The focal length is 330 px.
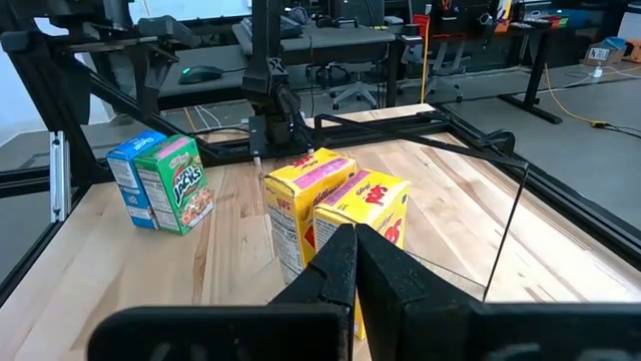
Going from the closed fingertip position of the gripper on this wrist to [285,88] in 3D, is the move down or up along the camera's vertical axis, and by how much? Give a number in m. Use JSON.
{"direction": "up", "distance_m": 0.190}

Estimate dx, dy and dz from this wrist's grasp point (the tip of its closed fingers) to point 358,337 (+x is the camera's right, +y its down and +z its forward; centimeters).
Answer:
(1.5, 11.4, 16.4)

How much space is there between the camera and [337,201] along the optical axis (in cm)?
23.0

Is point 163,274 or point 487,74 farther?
point 487,74

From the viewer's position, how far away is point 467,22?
7.264 feet

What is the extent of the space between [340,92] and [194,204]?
3217 millimetres

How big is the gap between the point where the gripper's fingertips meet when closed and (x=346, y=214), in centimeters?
10.8

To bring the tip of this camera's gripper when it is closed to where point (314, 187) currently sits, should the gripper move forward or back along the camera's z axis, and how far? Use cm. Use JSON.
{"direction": "forward", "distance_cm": 14.4}

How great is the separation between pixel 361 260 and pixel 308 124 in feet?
2.208

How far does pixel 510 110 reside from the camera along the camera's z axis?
3210 millimetres

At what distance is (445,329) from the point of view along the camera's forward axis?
0.139 feet

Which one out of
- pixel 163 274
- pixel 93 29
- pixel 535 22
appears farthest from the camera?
pixel 535 22

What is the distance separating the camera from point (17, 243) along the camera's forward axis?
46.7cm

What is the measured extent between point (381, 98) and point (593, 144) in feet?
6.023

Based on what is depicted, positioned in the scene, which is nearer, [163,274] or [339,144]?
[163,274]

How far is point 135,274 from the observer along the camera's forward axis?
1.327 ft

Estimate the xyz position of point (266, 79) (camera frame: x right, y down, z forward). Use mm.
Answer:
(-107, -177, 567)

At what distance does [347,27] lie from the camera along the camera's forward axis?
1174 millimetres

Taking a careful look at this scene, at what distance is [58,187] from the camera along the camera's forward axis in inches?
20.54

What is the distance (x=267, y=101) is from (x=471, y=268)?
426 mm

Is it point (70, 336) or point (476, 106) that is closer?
point (70, 336)

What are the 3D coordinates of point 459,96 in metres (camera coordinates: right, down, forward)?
(1.388, -0.887, 3.405)

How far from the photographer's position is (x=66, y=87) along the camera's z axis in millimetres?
348

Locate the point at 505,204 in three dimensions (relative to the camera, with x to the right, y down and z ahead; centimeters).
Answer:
(27.1, 3.5, 49.1)

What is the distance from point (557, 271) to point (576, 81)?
459.1 centimetres

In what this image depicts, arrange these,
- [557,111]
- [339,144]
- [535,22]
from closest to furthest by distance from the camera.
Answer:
[339,144], [535,22], [557,111]

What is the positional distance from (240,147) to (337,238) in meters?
0.602
